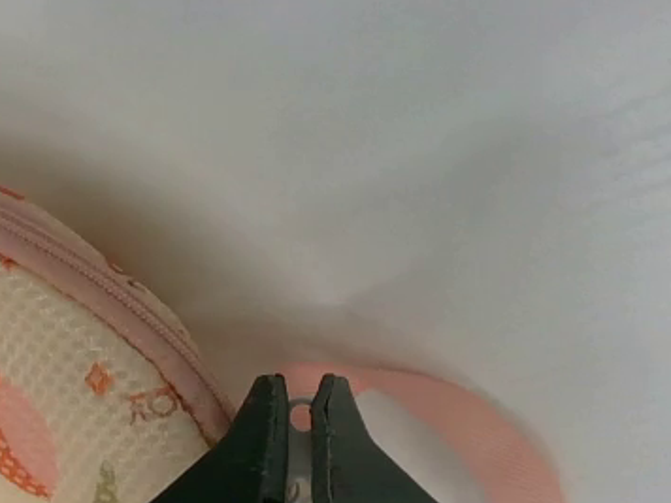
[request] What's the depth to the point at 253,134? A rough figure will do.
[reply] 6 in
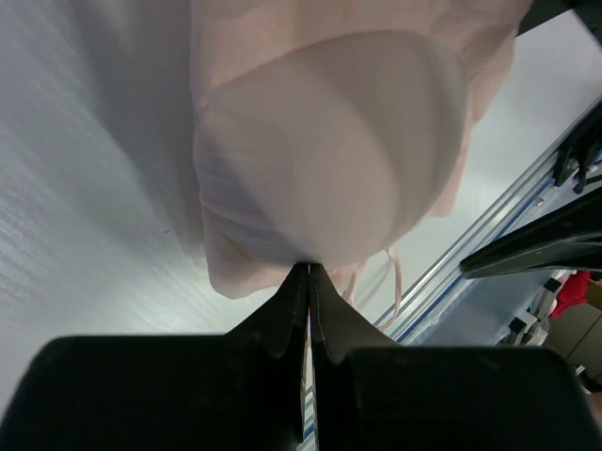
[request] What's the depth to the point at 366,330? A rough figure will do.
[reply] 3 in
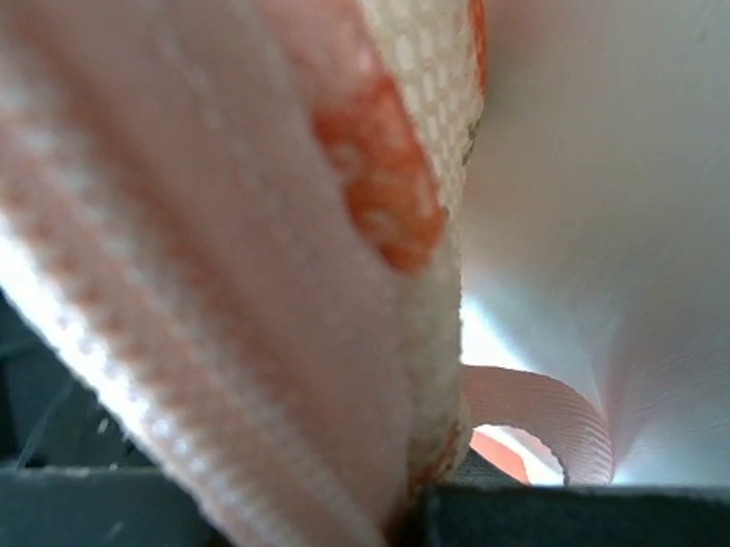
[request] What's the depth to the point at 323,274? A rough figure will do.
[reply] 2 in
